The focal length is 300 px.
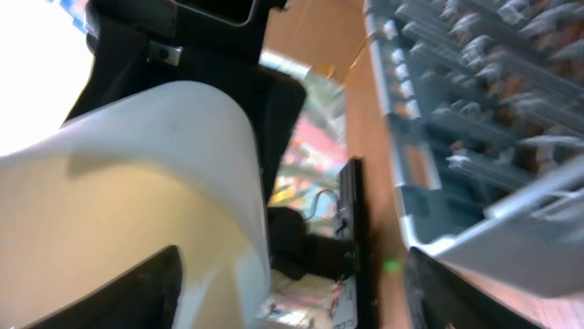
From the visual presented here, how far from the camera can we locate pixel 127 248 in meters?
0.089

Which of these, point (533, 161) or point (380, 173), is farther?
point (380, 173)

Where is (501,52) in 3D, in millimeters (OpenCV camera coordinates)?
(148, -77, 205)

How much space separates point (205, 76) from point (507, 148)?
255 mm

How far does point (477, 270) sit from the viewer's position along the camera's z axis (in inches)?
7.73

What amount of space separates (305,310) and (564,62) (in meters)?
0.412

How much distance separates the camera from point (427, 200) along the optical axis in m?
0.245

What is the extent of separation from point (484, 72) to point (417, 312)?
307mm

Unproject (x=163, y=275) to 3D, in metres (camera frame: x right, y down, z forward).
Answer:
(-0.034, 0.031, 0.080)

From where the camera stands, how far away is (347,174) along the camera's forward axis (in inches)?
22.47

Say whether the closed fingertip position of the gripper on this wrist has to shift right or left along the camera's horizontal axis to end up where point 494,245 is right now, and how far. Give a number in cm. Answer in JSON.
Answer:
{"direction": "right", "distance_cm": 12.0}

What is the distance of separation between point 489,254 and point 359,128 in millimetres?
476

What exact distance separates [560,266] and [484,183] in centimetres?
11.0

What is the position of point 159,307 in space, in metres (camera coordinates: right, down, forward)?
(-0.035, 0.039, 0.079)

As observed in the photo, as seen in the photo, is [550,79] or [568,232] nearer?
[568,232]

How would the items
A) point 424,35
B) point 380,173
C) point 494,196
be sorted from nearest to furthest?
point 494,196 → point 424,35 → point 380,173

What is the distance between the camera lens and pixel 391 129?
0.297 metres

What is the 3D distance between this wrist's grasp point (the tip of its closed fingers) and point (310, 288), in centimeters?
36.6

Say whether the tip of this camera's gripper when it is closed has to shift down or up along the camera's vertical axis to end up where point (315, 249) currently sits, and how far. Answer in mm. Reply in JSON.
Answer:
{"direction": "down", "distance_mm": 94}

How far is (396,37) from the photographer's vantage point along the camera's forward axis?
43.4 cm

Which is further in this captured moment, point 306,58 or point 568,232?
point 306,58

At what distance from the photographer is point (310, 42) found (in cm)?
79.0

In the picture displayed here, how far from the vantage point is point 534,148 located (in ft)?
0.794

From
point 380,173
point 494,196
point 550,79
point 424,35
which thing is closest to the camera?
point 550,79

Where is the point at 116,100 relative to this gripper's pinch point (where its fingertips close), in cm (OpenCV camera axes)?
(-7.3, -6.2, 3.0)

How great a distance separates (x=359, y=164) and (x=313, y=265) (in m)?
0.228

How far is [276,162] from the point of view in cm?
13.8
